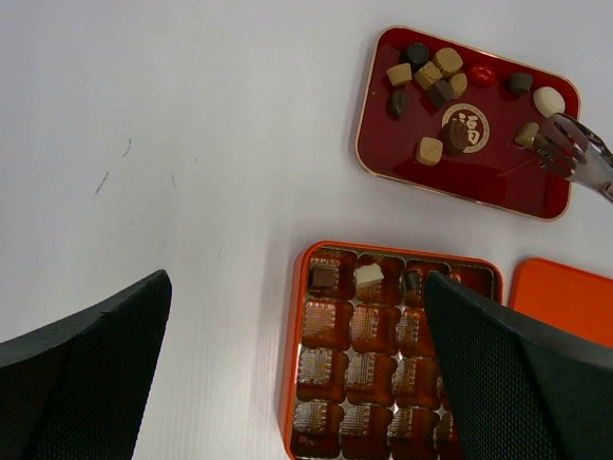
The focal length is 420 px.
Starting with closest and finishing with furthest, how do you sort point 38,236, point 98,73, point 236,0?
point 38,236, point 98,73, point 236,0

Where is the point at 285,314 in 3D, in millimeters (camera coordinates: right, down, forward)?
(-20, 80, 388)

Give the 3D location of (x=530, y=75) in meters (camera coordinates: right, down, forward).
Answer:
(0.245, -0.169, 0.452)

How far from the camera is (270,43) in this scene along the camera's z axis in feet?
1.385

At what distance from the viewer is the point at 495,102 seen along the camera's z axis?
455 millimetres

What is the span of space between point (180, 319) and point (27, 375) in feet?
1.026

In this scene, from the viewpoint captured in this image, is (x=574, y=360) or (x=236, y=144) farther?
(x=236, y=144)

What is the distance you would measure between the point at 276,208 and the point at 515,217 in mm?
254

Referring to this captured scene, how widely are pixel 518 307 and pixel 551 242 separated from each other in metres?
0.083

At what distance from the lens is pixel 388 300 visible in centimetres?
39.0

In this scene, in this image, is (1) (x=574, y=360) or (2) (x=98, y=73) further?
(2) (x=98, y=73)

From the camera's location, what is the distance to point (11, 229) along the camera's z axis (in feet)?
1.186

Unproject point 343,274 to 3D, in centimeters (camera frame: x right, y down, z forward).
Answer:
(3.4, 4.2, 38.4)

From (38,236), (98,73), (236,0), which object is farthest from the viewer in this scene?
(236,0)

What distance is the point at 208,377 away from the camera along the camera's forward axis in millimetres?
370

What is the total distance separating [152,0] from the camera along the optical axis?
41.0cm

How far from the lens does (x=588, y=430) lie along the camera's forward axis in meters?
0.065

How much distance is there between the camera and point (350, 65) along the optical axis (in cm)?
43.2

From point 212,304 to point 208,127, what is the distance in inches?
6.66

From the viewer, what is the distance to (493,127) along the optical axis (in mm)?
450

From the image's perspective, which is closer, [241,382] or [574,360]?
[574,360]

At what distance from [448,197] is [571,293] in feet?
0.546

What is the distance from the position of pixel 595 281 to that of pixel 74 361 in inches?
19.88
